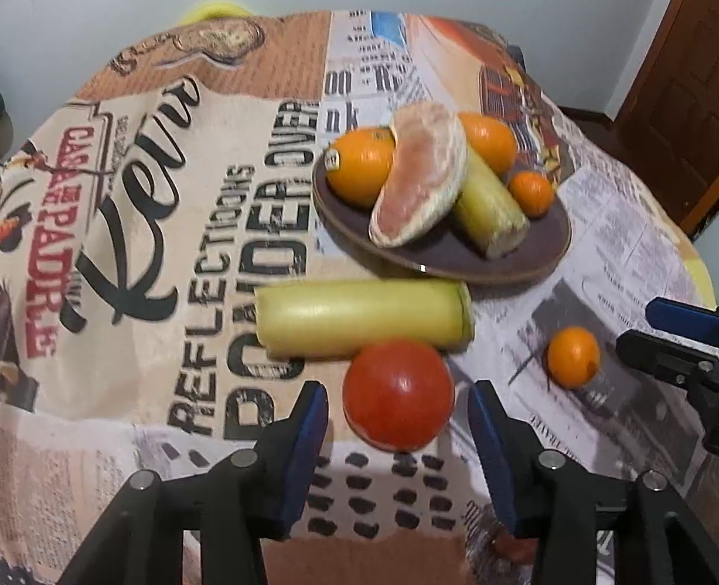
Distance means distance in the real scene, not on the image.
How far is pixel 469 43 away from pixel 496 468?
0.54 m

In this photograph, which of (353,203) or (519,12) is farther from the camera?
(519,12)

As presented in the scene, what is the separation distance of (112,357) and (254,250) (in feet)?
0.36

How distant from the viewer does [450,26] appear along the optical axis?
43.7 centimetres

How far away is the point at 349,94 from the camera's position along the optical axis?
353 mm

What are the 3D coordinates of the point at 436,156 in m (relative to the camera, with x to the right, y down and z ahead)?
(0.044, -0.079, 0.196)

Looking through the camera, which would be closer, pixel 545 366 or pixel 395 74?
pixel 545 366

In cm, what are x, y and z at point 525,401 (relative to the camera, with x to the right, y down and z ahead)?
(8.8, 5.9, 17.2)

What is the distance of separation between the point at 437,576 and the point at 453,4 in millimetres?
1551

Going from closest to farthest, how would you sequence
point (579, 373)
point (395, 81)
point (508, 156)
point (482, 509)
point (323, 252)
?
point (482, 509)
point (579, 373)
point (323, 252)
point (508, 156)
point (395, 81)

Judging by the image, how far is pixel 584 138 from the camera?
1.233ft

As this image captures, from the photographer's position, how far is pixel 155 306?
190 millimetres

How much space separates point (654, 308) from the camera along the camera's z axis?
0.483ft

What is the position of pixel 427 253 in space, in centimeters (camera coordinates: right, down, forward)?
(4.1, -2.4, 21.6)

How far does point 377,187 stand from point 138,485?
200mm

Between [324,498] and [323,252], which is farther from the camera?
[323,252]

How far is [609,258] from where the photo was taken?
0.24 m

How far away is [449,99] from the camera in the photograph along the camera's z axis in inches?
13.83

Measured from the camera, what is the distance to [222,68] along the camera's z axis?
34.2 centimetres

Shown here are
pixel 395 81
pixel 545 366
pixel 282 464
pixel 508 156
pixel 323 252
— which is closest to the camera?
pixel 282 464

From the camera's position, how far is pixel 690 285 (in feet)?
0.78

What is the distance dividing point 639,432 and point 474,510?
0.12 m

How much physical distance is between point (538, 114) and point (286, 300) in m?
0.40
